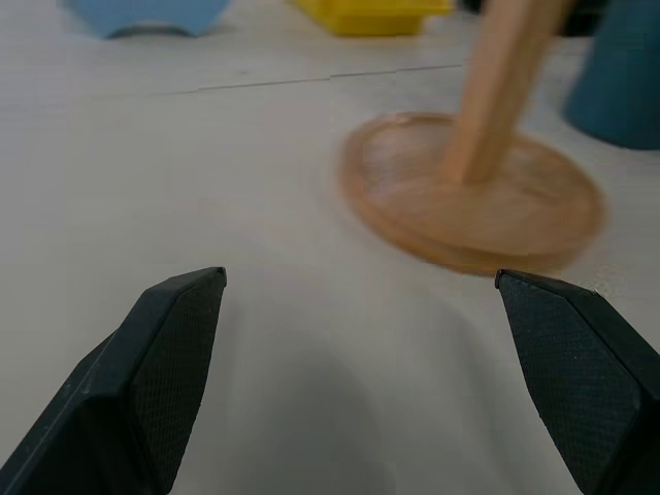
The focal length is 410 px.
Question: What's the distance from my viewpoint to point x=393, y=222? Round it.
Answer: The camera is 7 in from point x=393, y=222.

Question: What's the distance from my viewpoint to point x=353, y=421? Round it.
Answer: The camera is 5 in from point x=353, y=421.

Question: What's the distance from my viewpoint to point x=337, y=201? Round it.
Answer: The camera is 8 in from point x=337, y=201.

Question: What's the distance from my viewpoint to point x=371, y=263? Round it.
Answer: The camera is 7 in from point x=371, y=263.

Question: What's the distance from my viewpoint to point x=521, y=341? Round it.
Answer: The camera is 4 in from point x=521, y=341.

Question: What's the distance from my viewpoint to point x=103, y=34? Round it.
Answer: The camera is 13 in from point x=103, y=34.

